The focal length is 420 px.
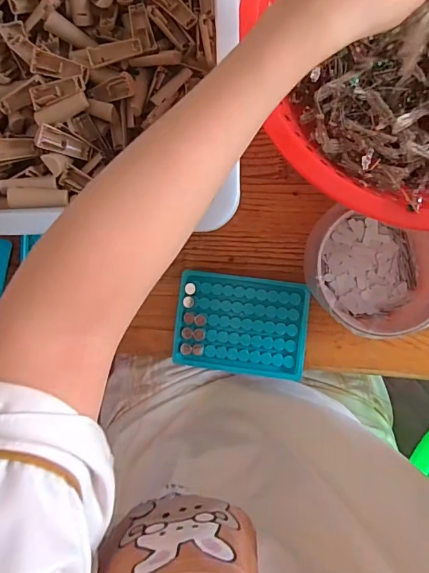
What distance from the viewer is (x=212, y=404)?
1.500 ft

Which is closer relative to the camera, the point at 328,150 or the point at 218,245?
the point at 328,150

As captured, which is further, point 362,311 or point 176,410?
point 176,410

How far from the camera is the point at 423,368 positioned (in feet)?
1.358

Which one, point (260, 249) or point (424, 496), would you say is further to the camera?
point (260, 249)

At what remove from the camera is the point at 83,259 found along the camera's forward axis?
0.698 feet

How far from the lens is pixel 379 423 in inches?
19.48

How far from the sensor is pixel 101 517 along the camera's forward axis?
22.5cm

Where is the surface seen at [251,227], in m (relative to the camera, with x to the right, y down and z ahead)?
(0.044, -0.069, 0.440)

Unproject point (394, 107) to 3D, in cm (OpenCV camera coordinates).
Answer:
(17.8, -17.6, 36.5)

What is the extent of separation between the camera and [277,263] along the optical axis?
43.8 centimetres

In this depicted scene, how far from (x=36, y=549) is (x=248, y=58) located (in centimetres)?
22.0

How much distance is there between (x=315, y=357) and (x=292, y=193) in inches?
6.87

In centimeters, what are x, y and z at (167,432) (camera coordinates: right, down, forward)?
(-4.0, 13.6, 44.6)

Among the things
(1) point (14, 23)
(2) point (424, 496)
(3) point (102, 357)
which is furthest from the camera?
(1) point (14, 23)

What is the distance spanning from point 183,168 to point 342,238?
0.253m

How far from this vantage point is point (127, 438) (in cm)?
45.2

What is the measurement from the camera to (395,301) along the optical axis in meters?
0.397

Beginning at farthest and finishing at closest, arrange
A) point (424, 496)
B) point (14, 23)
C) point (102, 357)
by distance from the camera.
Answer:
point (14, 23)
point (424, 496)
point (102, 357)

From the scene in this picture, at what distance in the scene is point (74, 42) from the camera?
390mm

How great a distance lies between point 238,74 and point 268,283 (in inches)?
10.33

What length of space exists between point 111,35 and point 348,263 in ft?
1.073

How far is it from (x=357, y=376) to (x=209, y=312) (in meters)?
0.202
